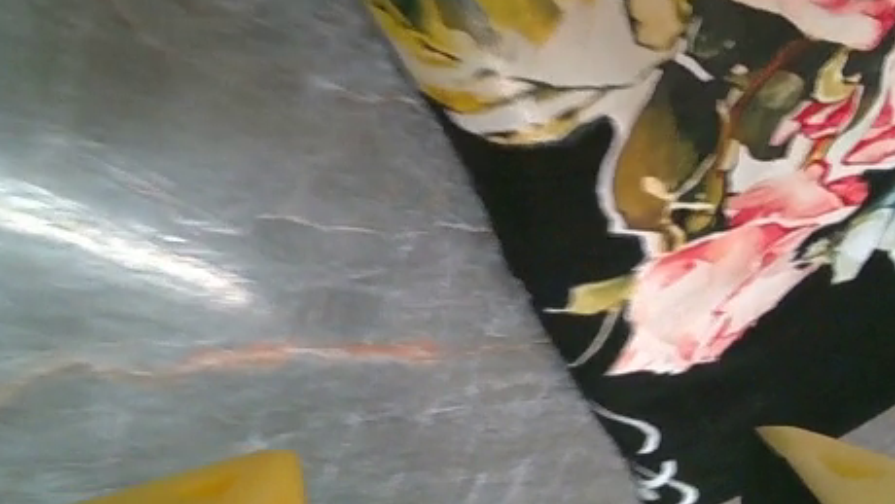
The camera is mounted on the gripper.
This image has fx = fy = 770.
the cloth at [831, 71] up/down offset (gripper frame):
1.4 in up.
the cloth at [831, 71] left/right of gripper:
Right.
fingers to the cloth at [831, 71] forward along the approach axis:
2.1 in.
